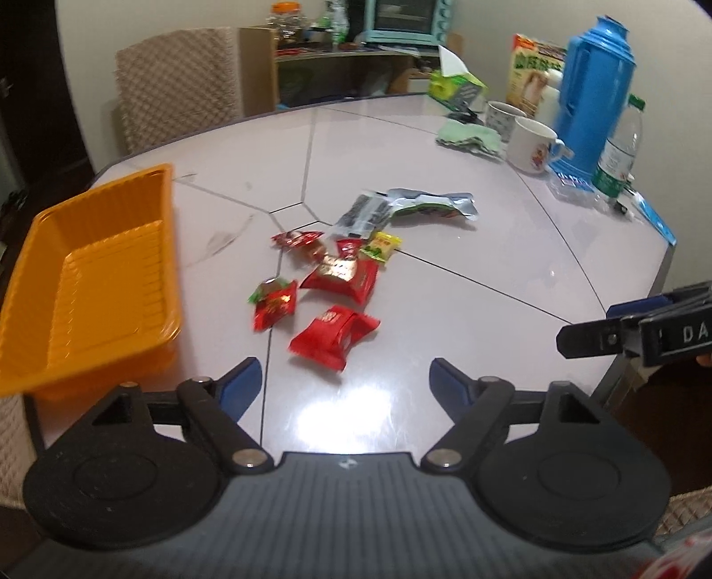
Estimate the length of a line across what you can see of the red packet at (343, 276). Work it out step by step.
True span ≈ 5.6 cm
Edges: (316, 268), (374, 285)
Apparent span = √((374 − 316)² + (285 − 268)²) = 60 px
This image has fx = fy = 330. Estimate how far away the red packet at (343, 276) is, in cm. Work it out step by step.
Depth = focal length × true span ÷ apparent span = 330 × 5.6 ÷ 60 = 30.8 cm
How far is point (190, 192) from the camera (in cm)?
42.6
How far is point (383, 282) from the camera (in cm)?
32.8
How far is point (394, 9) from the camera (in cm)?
102.4
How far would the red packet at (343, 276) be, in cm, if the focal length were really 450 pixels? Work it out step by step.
Depth = focal length × true span ÷ apparent span = 450 × 5.6 ÷ 60 = 42.0 cm
